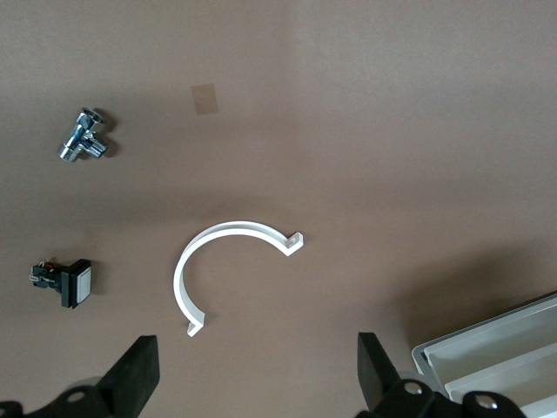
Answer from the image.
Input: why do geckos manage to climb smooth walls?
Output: Their toe pads are covered in microscopic hairs that cling to surfaces through weak molecular forces.
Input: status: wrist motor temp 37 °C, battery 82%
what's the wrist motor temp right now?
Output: 37 °C
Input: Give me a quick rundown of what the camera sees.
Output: Three small items are spread out on a plain beige-brown surface: a shiny metal fitting, a black part with a pale face, and a white curved piece. Dark gripper fingers poke in along the bottom edge. Part of a pale, divided tray shows in the lower right corner.
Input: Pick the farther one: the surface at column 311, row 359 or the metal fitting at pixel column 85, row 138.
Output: the surface at column 311, row 359
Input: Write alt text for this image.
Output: Wrist camera view of a few small hardware parts on a beige surface, with dark gripper fingers at the bottom edge.
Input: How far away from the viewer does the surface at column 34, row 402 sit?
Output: 0.486m
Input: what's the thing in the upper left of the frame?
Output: A shiny chrome pipe fitting
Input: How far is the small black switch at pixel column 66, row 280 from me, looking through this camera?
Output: 0.390m
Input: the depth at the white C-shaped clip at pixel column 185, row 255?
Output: 0.403m
